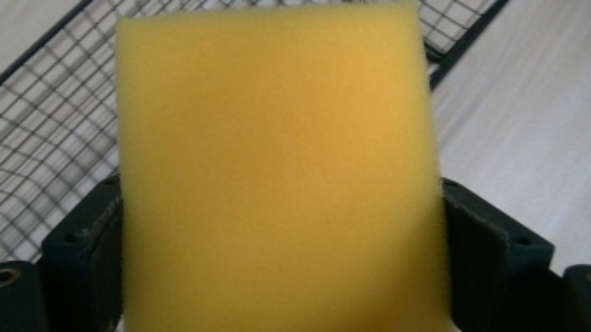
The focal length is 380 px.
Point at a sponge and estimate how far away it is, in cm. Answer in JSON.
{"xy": [285, 280], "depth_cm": 7.7}
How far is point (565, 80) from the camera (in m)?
0.234
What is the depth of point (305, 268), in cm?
7.7
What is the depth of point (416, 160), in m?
0.080
